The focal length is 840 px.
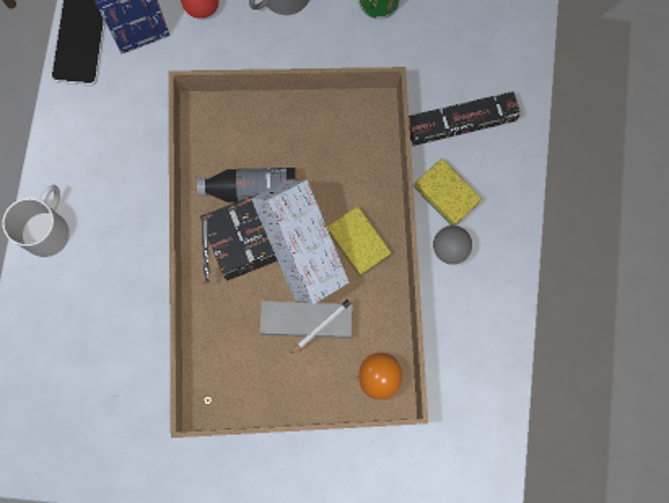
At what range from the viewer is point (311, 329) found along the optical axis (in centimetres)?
137.7

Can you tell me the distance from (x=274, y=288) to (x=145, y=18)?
50.0cm

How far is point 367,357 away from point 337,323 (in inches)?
2.91

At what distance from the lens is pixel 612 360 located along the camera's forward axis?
87.98 inches

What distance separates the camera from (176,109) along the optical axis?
4.734 feet

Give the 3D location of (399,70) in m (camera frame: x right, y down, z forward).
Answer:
(0.112, -0.309, 1.434)

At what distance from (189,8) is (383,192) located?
46.3cm

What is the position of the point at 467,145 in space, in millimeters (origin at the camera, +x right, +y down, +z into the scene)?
(238, -189, 1491)

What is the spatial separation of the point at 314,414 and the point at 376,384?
0.128m

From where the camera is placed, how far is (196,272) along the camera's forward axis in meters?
1.427

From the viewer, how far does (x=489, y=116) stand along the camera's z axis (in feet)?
4.803

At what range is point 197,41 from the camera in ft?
4.958

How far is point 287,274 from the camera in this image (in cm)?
134.9

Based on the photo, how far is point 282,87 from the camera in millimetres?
1484

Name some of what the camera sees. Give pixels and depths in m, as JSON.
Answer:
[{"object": "box", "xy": [463, 118], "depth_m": 1.462}, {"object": "sponge", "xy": [358, 241], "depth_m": 1.420}, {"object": "bottle", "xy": [243, 183], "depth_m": 1.401}]
